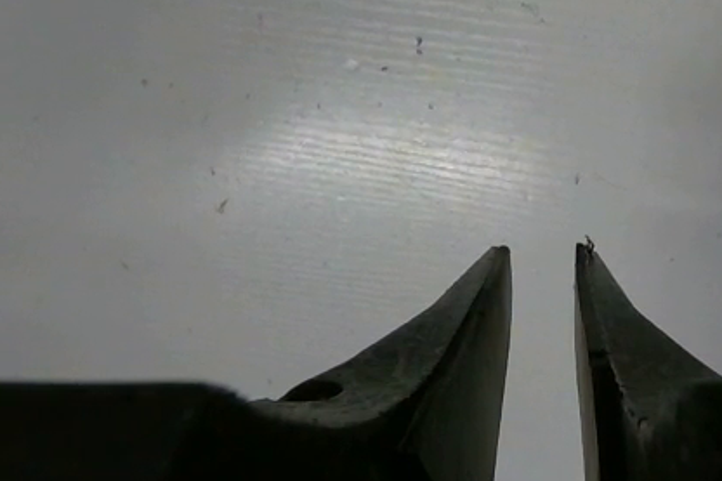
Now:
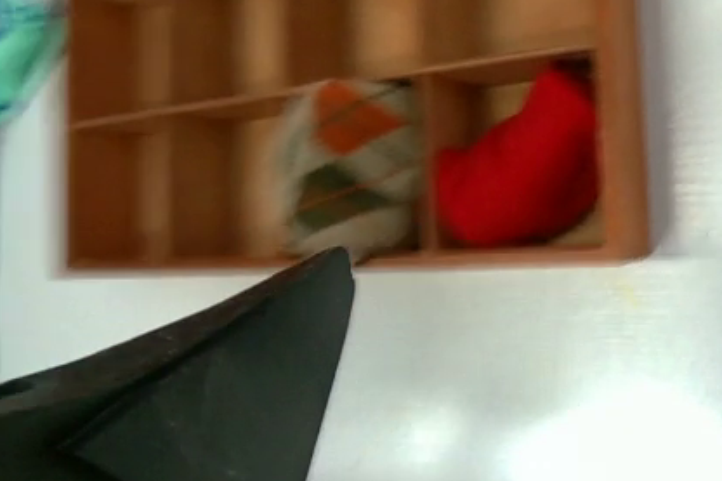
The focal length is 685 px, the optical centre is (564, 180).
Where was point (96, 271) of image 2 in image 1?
out of view
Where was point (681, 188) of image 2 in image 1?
out of view
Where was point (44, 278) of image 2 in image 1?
out of view
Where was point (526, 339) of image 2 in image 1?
out of view
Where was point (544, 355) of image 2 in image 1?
out of view
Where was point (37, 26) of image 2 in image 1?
out of view
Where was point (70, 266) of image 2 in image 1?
out of view
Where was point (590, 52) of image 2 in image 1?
out of view
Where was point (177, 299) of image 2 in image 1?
out of view
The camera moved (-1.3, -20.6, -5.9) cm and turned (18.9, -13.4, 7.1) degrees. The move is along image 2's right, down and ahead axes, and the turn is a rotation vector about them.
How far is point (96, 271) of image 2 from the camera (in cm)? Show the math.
Match in image 1: out of view, so can't triangulate
Depth by eye ≈ 38.5 cm
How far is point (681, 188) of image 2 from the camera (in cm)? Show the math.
Match in image 1: out of view, so can't triangulate
Depth by eye ≈ 30.8 cm
